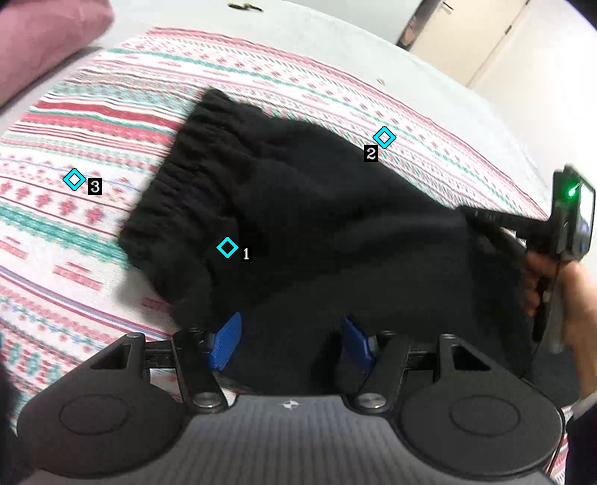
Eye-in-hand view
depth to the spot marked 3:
7.6 in.
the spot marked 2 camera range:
15.0 in.
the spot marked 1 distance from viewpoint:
6.3 in.
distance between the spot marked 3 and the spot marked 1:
7.1 in.
